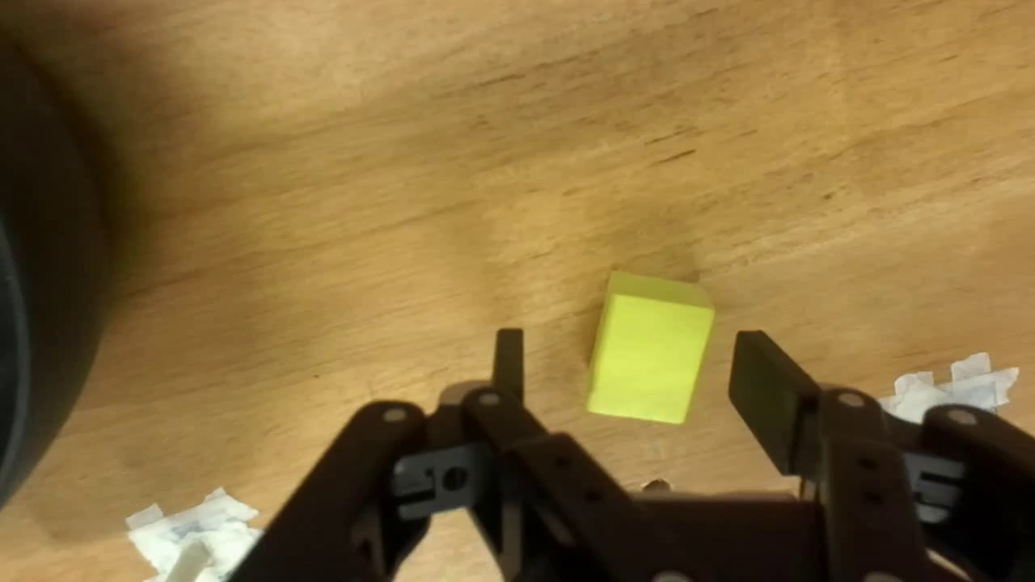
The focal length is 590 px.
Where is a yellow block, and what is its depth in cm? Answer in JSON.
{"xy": [651, 352], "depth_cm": 15.8}
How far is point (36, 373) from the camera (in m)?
0.113
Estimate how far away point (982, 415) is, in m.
0.114
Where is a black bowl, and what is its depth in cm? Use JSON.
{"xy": [48, 242], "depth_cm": 11.7}
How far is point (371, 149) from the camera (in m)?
0.168
